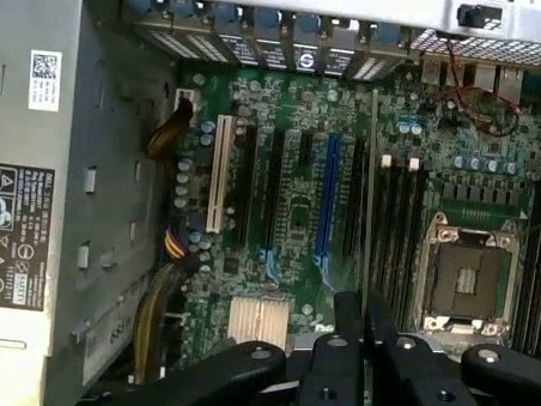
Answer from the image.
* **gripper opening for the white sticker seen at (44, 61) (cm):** 1.3
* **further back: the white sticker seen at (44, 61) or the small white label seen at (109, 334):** small white label
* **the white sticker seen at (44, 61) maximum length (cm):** 2.6
